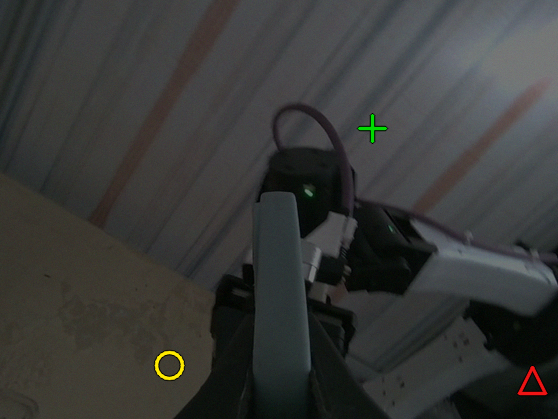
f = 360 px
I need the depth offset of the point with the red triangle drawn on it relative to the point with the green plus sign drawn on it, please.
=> 2.222 m
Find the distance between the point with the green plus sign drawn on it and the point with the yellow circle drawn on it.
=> 0.530 m
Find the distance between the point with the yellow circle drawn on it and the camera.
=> 0.546 m
